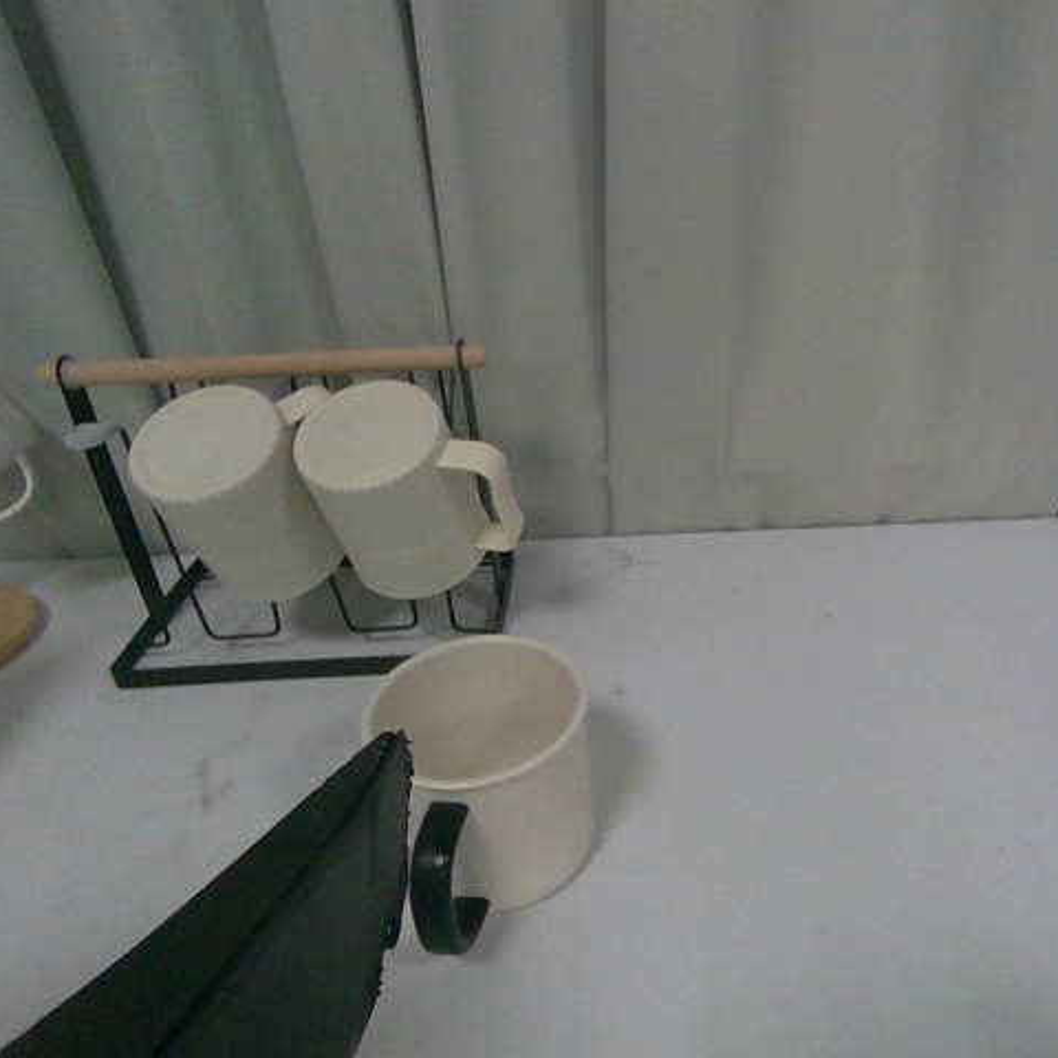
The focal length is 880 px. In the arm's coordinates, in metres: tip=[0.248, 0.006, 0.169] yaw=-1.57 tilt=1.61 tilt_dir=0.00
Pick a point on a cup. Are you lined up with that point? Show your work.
Cup: at (488, 706)
Spot straight below the gripper: below the image
Offset right in the image: about -0.098 m
Offset up in the image: about 0.259 m
Image right, in the arm's axes = (cos(yaw), sin(yaw)) = (cos(-1.57), sin(-1.57)) = (0.001, -1.000)
Image up, in the arm's axes = (-sin(yaw), cos(yaw)) = (1.000, 0.001)
Move = offset right * image right + offset up * image up = -0.098 * (0.001, -1.000) + 0.259 * (1.000, 0.001) = (0.259, 0.098) m
Target = tip + move = (0.248, 0.006) + (0.259, 0.098) = (0.507, 0.104) m
Length of the move = sqrt(0.259^2 + 0.098^2) = 0.277 m
Lined up (within 0.02 m)? 0.277 >= 0.02, so no
